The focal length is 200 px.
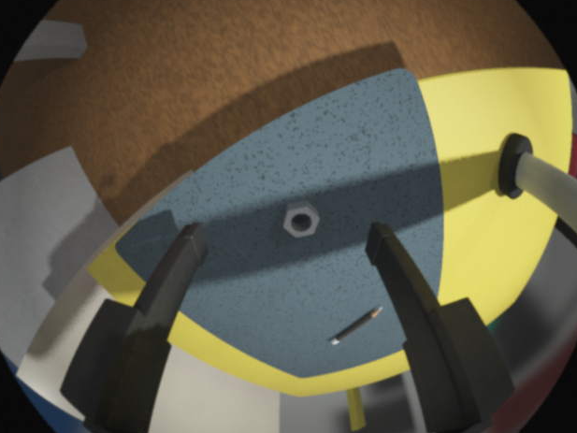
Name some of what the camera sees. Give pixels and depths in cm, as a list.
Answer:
- nut (304,225): 16.4 cm
- pencil (355,326): 25.5 cm

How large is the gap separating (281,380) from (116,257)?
0.548 meters

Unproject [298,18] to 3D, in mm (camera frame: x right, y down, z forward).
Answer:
(48, -874, 547)

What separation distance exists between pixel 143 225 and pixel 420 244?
30.5cm

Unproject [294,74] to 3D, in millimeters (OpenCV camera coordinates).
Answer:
(25, -615, 694)

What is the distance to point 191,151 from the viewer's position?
851 mm

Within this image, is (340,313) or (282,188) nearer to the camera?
(282,188)

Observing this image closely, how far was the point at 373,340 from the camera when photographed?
30.8cm

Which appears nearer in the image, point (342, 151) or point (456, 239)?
point (342, 151)

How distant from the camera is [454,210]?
166 mm

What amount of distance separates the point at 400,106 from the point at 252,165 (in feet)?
0.414

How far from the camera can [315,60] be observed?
2.163 ft

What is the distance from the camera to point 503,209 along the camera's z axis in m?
0.165

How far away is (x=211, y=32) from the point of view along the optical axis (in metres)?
0.561

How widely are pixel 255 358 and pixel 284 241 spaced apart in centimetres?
32.6

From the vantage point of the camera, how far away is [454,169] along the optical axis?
143 millimetres

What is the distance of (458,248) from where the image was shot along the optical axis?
0.195 metres
